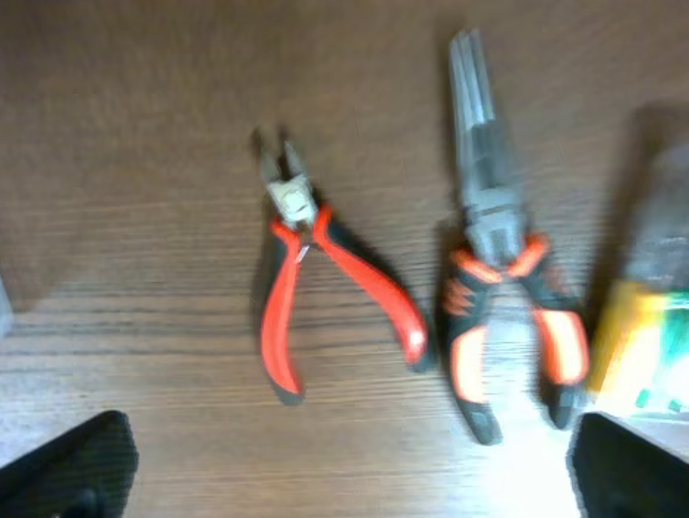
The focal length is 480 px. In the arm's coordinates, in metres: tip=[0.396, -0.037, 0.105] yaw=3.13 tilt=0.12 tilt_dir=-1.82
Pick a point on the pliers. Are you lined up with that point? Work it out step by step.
Pliers: pixel (304, 225)
Spot straight below the gripper: (344, 275)
Gap right in the picture ≈ -0.015 m
Gap up in the picture ≈ 0.021 m
Picture right, in the arm's axes = (cos(yaw), sin(yaw)) = (cos(3.13), sin(3.13)) = (-1.000, 0.012)
Picture up, in the arm's axes = (-sin(yaw), cos(yaw)) = (-0.012, -1.000)
Move = gap right × picture right + gap up × picture up = -0.015 × (-1.000, 0.012) + 0.021 × (-0.012, -1.000) = (0.015, -0.021) m
Goal = tip + move = (0.396, -0.037) + (0.015, -0.021) = (0.411, -0.058) m
Distance to move = √(0.015² + (-0.021)²) = 0.026 m
Lined up (within 0.02 m)? 0.026 ≥ 0.02, so no
